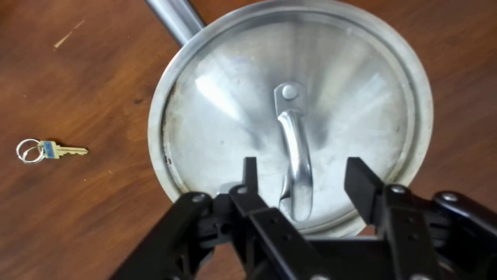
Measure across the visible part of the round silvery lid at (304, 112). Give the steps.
Real span ~ 17.2 cm
Endpoints: (161, 78), (427, 143)
Span in the image = sqrt((427 - 161)**2 + (143 - 78)**2) = 274 px
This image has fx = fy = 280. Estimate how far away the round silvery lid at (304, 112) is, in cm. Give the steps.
Depth = focal length * real span / span in the image = 280 * 17.2 / 274 = 17.6 cm
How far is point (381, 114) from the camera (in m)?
0.177
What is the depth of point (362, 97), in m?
0.172
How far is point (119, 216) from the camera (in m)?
0.328
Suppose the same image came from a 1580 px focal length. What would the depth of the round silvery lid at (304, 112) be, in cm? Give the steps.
Depth = focal length * real span / span in the image = 1580 * 17.2 / 274 = 99.2 cm
